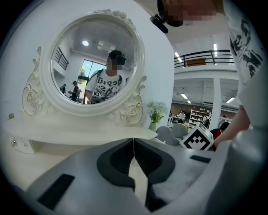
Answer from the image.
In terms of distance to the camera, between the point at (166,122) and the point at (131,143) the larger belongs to the point at (166,122).
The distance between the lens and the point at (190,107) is 419.6 centimetres.
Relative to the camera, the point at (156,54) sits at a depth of 46.4 centimetres.
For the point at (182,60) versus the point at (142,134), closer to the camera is the point at (142,134).
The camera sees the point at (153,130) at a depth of 42.6 centimetres.
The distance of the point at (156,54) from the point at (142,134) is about 66.6 centimetres.
